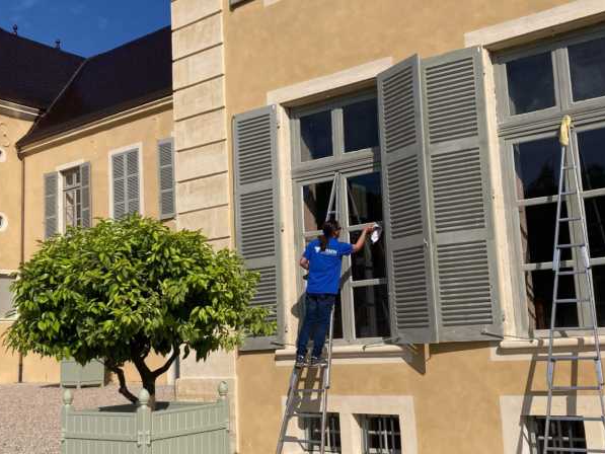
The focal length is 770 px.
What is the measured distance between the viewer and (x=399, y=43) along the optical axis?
6.26 m

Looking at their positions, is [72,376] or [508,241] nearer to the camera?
[508,241]

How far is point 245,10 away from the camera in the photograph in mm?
7389

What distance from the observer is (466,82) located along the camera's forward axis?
5.78 metres

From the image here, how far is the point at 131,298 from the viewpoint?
511 centimetres

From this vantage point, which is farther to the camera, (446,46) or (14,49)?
(14,49)

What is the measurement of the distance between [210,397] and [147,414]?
211cm

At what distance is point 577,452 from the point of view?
5.20m

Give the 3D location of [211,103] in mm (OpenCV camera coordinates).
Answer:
(-892, -1204, 7530)

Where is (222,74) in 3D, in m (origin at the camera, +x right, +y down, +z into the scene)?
(-0.78, -1.48, 7.47)

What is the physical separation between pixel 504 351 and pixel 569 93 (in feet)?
6.22

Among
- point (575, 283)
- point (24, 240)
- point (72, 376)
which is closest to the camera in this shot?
point (575, 283)

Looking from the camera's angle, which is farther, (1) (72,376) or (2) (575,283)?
(1) (72,376)

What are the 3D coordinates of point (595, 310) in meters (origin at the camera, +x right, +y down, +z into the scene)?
(1.99, 0.57, 5.20)

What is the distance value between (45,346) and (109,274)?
741 mm

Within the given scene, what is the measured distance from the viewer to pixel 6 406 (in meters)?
11.8

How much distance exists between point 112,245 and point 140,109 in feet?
35.4

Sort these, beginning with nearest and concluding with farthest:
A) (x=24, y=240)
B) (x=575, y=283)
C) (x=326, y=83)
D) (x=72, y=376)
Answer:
(x=575, y=283) → (x=326, y=83) → (x=72, y=376) → (x=24, y=240)

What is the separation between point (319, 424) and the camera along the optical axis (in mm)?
6596

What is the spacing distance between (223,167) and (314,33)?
5.02 ft

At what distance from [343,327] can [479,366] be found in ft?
4.61

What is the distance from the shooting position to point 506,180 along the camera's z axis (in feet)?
18.7

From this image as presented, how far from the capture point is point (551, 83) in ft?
18.3
